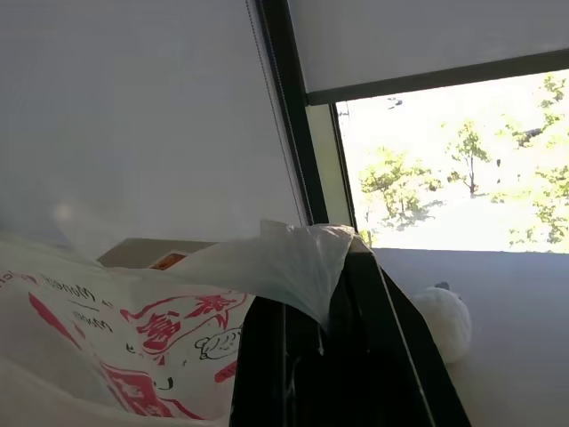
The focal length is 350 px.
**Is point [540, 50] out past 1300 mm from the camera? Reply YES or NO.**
NO

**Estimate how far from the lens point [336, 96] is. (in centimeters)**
Depth: 77.5 cm.

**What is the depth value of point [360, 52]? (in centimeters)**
Depth: 70.1 cm.

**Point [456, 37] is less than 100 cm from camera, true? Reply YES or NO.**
YES

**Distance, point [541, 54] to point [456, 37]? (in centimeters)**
They're about 13.1 cm apart.

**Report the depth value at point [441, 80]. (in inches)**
I'd estimate 25.2 in.

